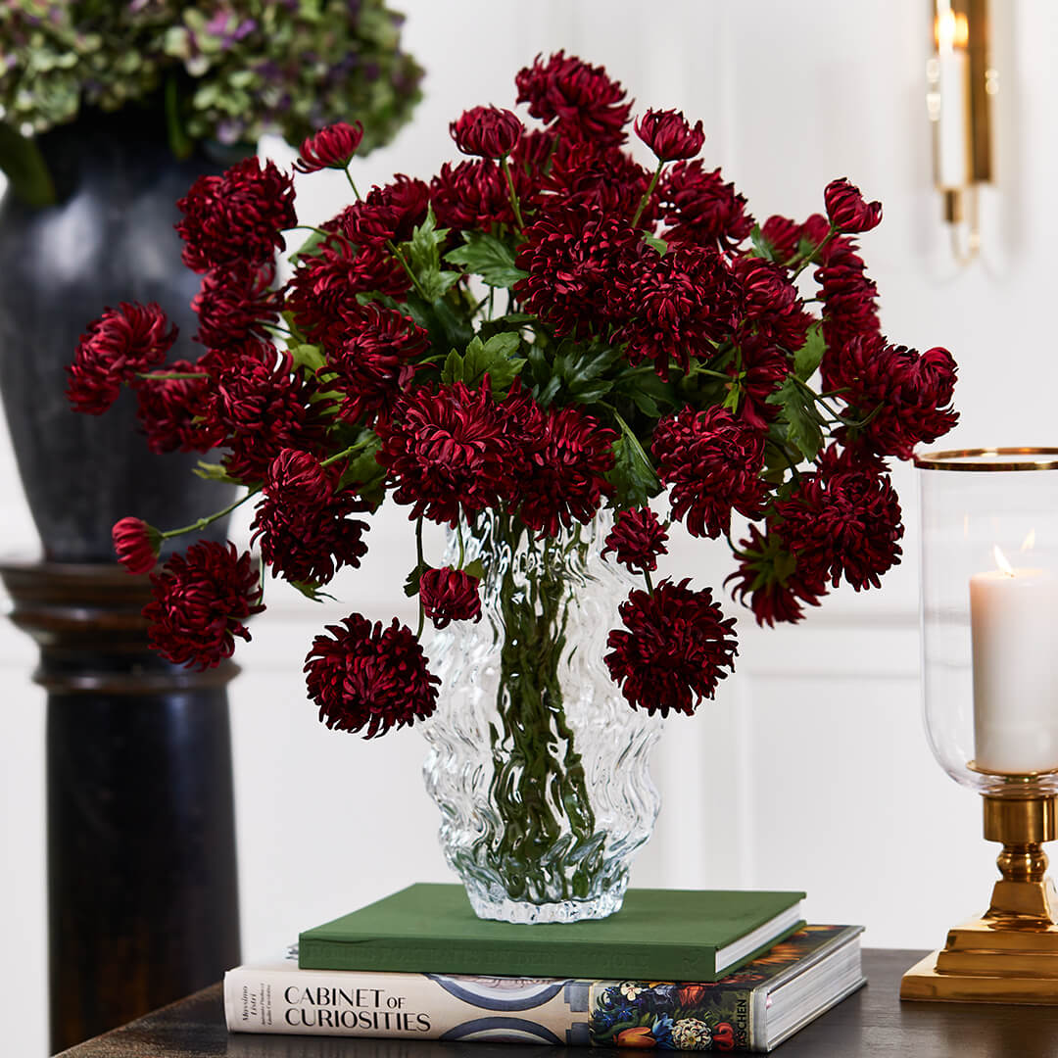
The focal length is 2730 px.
(1) What is the Euclidean distance between the stack of book located at 557,975 and the green hardcover book located at 556,947? Give it in cm. No need to be exact.
Solution: 2 cm.
(2) Find the depth of the stack of book located at 557,975. Give it in cm. No need to be exact.
Solution: 203 cm.
(3) What's the depth to the green hardcover book located at 556,947? Give it in cm. No need to be exact.
Solution: 204 cm.
(4) Give the 3D distance separating the red chrysanthemum bouquet located at 527,395 and the clear glass vase located at 539,730. Give it in cm. No need to be exact.
Solution: 27 cm.
